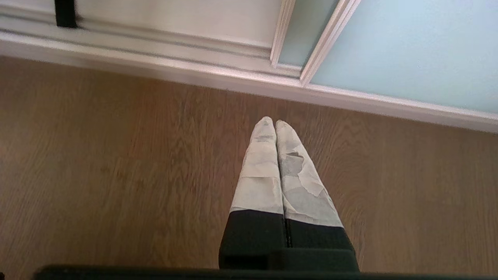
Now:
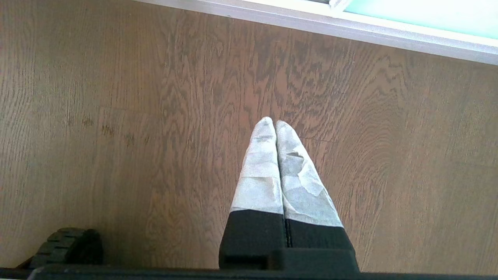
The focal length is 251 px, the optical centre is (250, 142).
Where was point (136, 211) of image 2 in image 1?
[137, 254]
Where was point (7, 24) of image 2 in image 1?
[56, 95]
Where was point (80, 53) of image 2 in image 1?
[108, 115]
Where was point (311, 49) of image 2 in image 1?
[289, 112]
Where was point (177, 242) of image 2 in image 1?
out of view
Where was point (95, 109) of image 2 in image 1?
[113, 159]
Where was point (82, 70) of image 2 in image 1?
[107, 128]
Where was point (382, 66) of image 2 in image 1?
[346, 124]
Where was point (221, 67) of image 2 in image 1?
[220, 126]
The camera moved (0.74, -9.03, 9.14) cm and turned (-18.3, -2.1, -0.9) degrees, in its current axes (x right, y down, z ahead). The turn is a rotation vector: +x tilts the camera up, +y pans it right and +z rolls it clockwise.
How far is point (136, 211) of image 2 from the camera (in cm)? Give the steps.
Match in image 1: (137, 254)
Lens distortion: small
Corrected for the turn = (137, 254) rotated by (18.3, 2.1, 0.9) degrees = (156, 165)
Parallax in y = 165 - 211 = -46 px
Pixels from centre = 165 - 142 = 23 px
Depth = (focal length × move down - pixels from centre × move ahead) / parallax = (251 × (-9.03) - 23 × 9.14) / (-46) = (-2266.53 - 210.22) / (-46) = -2476.75 / (-46) = 53.8 cm
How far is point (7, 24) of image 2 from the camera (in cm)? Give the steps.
Match in image 1: (56, 95)
Lens distortion: small
Corrected for the turn = (56, 95) rotated by (18.3, 2.1, 0.9) degrees = (49, 3)
Parallax in x = 49 - 7 = 42 px
Pixels from centre = 49 - 250 = -201 px
Depth = (focal length × move right - pixels from centre × move ahead) / parallax = (251 × 0.74 - (-201) × 9.14) / 42 = (185.74 - (-1837.14)) / 42 = 2022.88 / 42 = 48.2 cm
